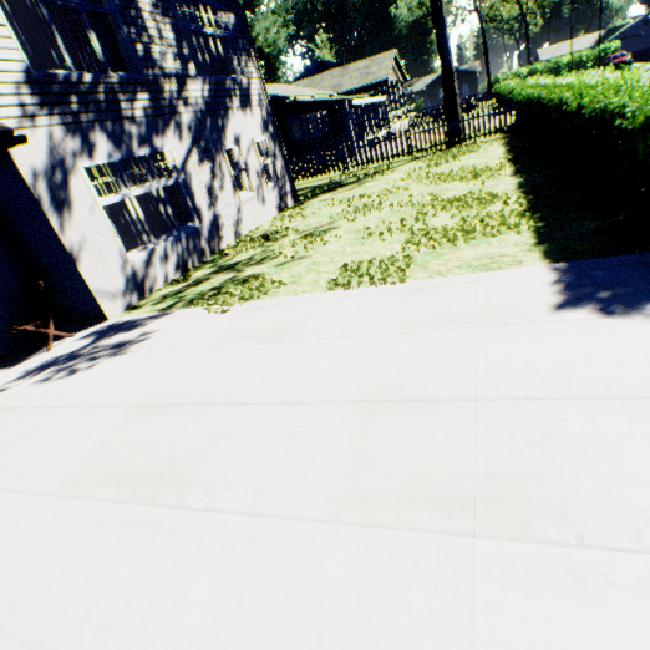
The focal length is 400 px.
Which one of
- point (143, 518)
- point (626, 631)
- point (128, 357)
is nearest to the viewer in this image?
point (626, 631)

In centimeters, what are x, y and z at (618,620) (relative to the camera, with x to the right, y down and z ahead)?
(137, 138, 171)

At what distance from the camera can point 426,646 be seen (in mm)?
1861

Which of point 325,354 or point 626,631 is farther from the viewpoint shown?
point 325,354

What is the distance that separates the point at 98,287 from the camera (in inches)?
326

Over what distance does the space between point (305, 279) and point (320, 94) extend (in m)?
28.9

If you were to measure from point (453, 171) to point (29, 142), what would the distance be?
11.6m

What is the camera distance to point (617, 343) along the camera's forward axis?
3.41m

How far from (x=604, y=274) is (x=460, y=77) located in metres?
90.8

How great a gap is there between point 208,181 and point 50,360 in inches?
260

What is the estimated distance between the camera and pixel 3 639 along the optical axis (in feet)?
8.57

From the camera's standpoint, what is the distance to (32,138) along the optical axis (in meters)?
7.46

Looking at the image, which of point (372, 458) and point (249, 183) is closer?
point (372, 458)

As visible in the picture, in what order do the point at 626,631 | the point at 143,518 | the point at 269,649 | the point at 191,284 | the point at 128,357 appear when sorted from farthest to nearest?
1. the point at 191,284
2. the point at 128,357
3. the point at 143,518
4. the point at 269,649
5. the point at 626,631

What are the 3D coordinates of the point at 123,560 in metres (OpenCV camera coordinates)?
(-1.41, 1.68, 2.88)

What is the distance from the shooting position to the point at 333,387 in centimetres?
405

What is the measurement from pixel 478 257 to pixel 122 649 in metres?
6.01

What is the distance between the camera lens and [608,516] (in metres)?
2.13

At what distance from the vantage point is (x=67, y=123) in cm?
807

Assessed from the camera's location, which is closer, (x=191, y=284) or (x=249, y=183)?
(x=191, y=284)

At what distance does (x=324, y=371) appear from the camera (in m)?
4.38

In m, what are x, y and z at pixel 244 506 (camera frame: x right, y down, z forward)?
(-0.59, 1.37, 3.00)

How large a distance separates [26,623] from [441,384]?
345 centimetres
